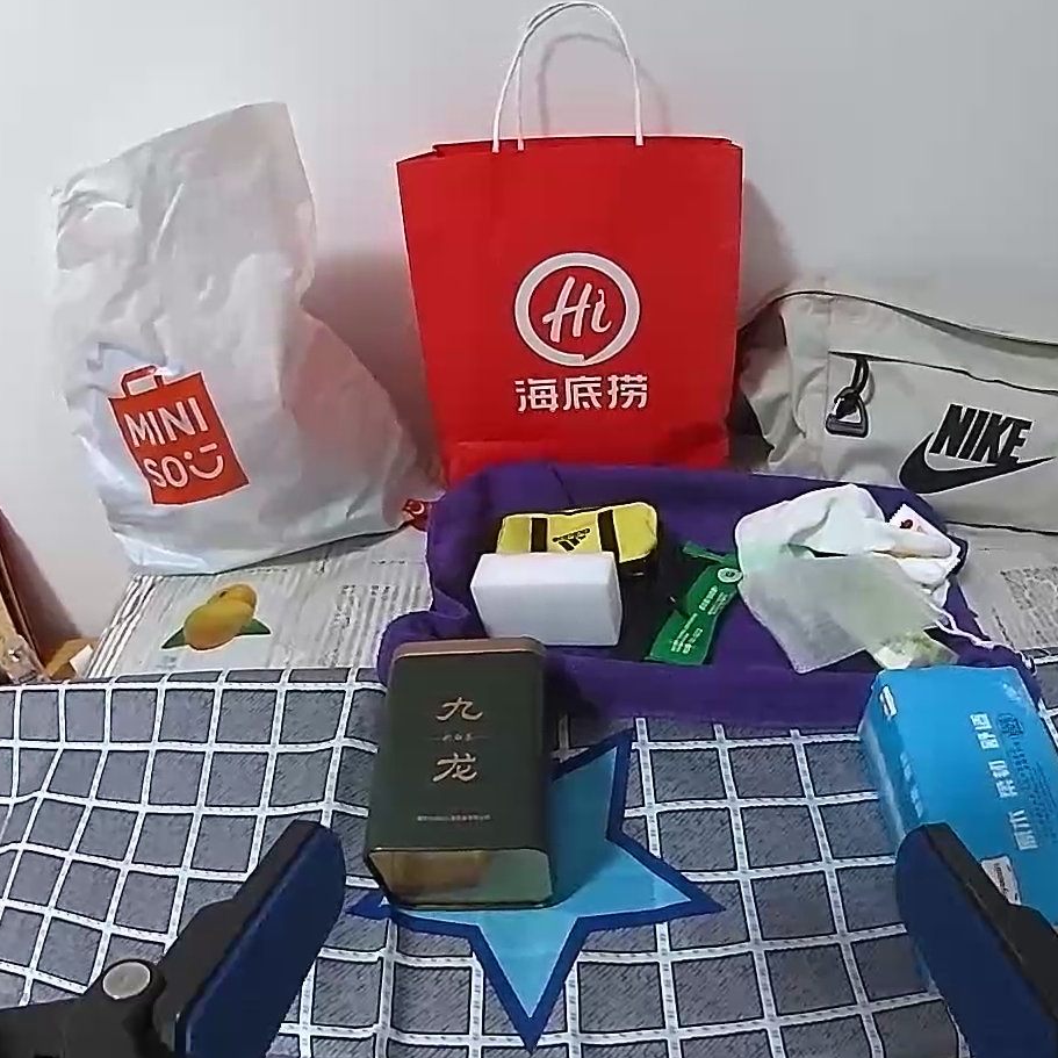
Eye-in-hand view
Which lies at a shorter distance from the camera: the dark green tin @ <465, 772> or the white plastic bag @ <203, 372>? The dark green tin is closer to the camera.
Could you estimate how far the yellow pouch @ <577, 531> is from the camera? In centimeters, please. 48.4 centimeters or so.
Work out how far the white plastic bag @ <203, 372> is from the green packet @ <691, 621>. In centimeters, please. About 34.4 centimeters.
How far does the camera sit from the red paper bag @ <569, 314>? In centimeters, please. The camera is 45.6 centimeters from the red paper bag @ <569, 314>.
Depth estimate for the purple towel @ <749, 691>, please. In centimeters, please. Somewhere near 37.8 centimeters.
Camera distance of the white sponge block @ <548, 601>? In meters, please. I'd say 0.405 meters.
